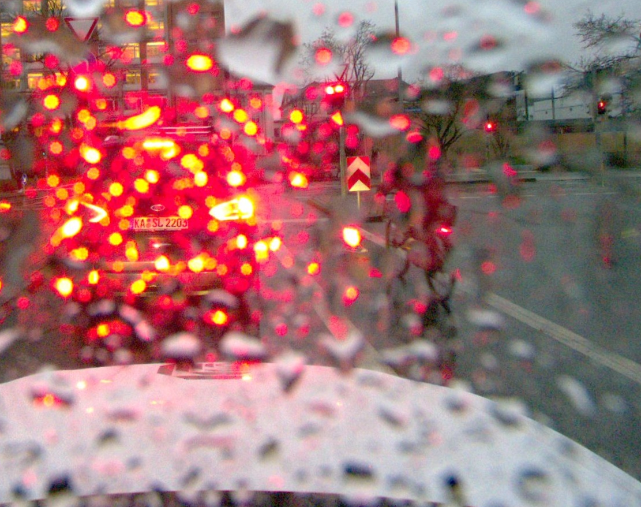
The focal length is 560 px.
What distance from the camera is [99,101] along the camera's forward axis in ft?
38.6

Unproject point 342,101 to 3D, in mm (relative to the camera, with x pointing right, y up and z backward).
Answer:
(445, 3330, -12549)

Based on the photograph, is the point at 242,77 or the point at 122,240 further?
the point at 242,77

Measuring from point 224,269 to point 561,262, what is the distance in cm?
514

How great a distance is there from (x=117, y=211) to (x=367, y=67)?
12.1 metres

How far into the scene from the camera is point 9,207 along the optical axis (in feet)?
86.1

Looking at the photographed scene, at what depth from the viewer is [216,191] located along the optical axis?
478cm

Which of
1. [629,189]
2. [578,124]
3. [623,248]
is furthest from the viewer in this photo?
[578,124]

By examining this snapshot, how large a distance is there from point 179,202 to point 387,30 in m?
12.0

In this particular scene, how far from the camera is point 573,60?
1972 inches

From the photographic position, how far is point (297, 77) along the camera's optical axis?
15.4 metres

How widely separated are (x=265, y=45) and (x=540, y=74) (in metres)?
68.2

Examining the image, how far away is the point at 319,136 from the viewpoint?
1267 cm

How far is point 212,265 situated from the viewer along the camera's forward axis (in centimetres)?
483

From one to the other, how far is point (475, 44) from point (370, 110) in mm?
2434

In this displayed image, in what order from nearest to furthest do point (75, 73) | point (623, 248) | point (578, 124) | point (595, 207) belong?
point (623, 248), point (75, 73), point (595, 207), point (578, 124)

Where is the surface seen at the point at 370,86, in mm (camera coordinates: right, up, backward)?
(1046, 3593, -12427)

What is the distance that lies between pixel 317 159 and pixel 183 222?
8.30 metres

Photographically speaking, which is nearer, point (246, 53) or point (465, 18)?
point (465, 18)

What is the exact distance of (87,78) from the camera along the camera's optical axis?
11.5 metres

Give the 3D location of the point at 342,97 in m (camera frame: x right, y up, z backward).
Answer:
(0.45, 3.40, -12.53)

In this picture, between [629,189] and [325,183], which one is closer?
[325,183]

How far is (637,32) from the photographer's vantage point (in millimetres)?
50293
